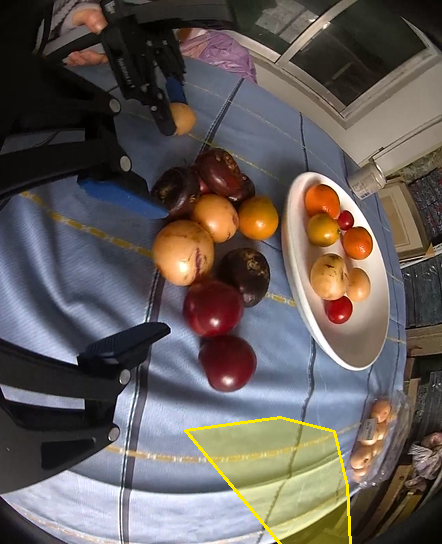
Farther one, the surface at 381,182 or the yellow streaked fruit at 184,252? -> the surface at 381,182
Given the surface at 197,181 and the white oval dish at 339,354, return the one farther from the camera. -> the white oval dish at 339,354
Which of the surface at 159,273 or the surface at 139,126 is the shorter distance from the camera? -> the surface at 159,273
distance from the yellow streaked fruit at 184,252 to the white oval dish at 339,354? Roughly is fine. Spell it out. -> seventeen centimetres
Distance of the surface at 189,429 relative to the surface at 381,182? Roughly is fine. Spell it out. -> fifty-two centimetres
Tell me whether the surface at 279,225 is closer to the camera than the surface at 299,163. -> yep
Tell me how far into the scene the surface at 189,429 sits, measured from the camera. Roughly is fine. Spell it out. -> twelve centimetres
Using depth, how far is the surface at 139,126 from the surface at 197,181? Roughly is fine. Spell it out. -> twelve centimetres
